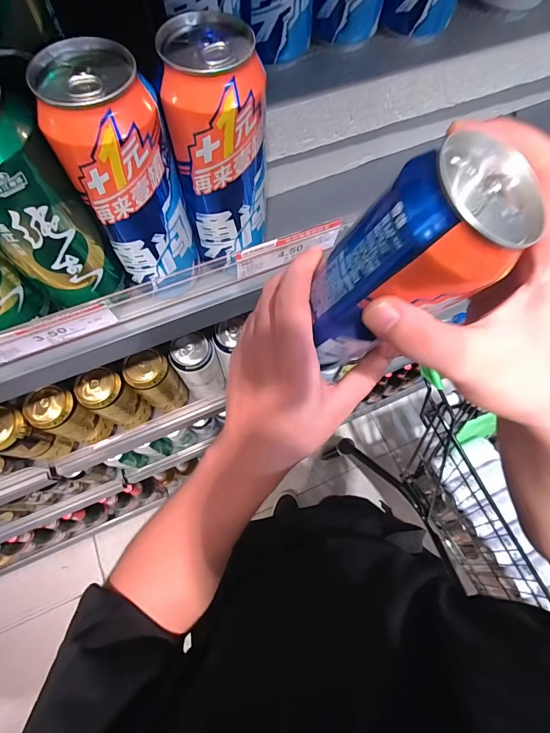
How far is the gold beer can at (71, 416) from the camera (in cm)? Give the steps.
Edge pixels: (24, 398), (114, 432)
Actual size ≈ 14.6 cm
Size in the image = √((114 - 24)² + (432 - 398)²) = 96 px
Focal length ≈ 360 px
Distance = focal length × actual size / size in the image = 360 × 14.6 / 96 = 54.8 cm
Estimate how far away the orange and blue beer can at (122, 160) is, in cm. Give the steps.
Edge pixels: (62, 40), (178, 271)
Actual size ≈ 18.1 cm
Size in the image = √((178 - 62)² + (271 - 40)²) = 258 px
Distance = focal length × actual size / size in the image = 360 × 18.1 / 258 = 25.3 cm
